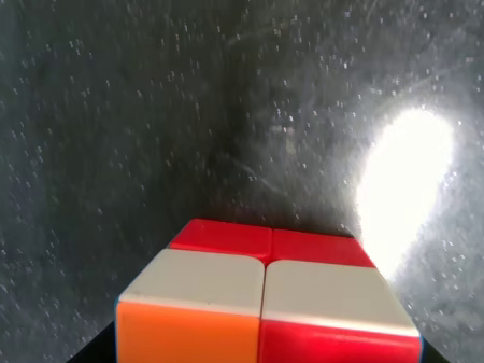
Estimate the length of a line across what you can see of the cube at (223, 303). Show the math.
True size ≈ 5.4 cm
Endpoints: (117, 303), (399, 303)
Apparent size = 399 - 117 = 282 px
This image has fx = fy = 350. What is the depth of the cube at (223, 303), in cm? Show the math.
Distance from the camera = focal length · true size / apparent size = 350 · 5.4 / 282 = 6.7 cm
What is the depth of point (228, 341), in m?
0.062
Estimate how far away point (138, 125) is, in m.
0.108
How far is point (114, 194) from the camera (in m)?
0.113
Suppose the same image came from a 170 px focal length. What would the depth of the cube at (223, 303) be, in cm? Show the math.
Distance from the camera = focal length · true size / apparent size = 170 · 5.4 / 282 = 3.3 cm
